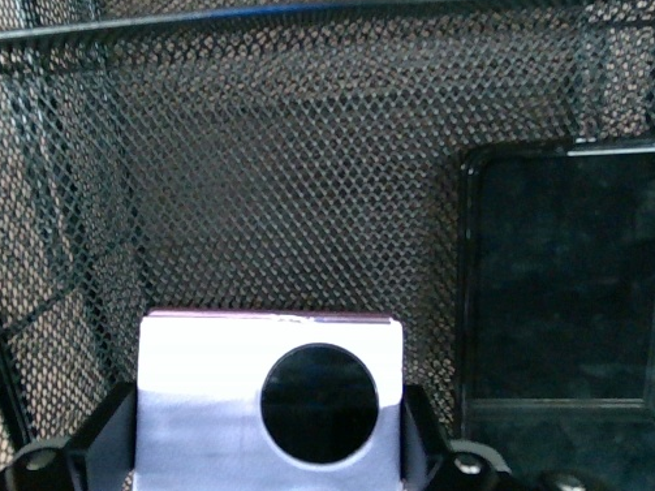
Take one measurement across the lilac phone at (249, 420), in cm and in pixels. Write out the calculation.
Actual span: about 7.1 cm
Opposite edges: (137, 420), (399, 420)
Span in pixels = 399 - 137 = 262 px
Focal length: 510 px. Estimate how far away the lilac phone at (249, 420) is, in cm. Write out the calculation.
Distance from the camera = focal length * actual span / span in pixels = 510 * 7.1 / 262 = 13.8 cm
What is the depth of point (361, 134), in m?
0.263
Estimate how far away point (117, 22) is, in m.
0.101
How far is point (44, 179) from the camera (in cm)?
19.0
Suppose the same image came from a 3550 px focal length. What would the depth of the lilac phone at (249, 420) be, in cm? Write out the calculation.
Distance from the camera = focal length * actual span / span in pixels = 3550 * 7.1 / 262 = 96.2 cm
